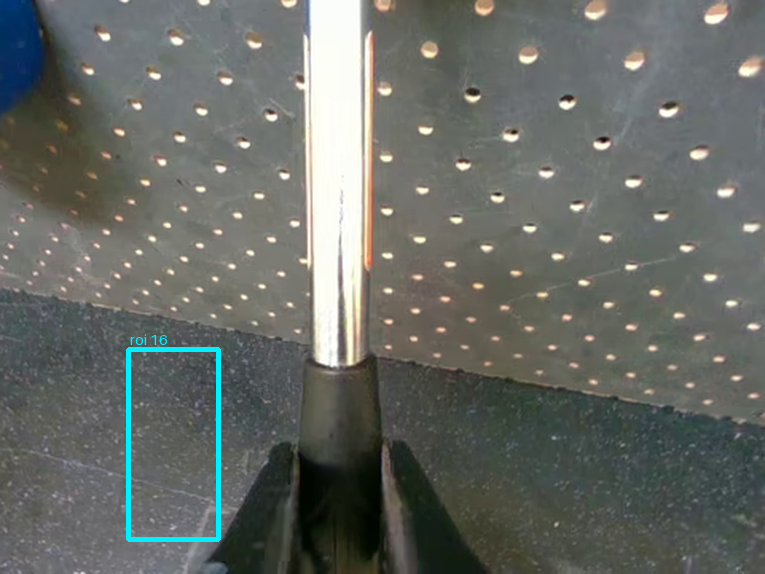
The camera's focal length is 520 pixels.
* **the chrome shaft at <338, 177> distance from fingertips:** 51 mm
